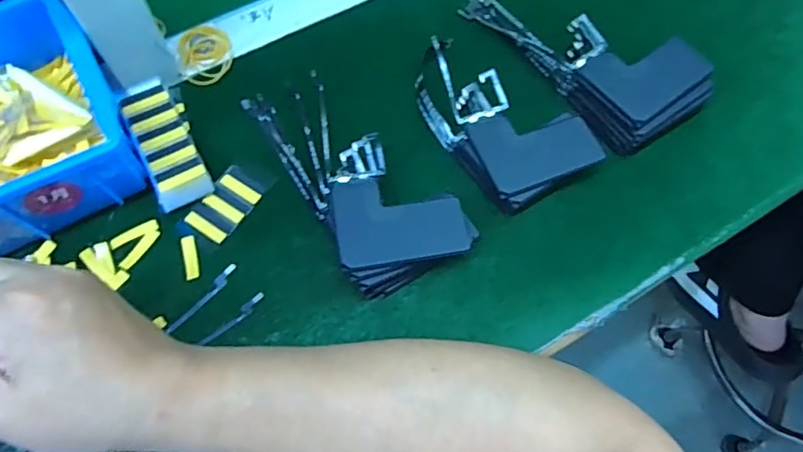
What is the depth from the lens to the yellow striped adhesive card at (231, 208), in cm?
36.0
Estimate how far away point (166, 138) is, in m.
0.361
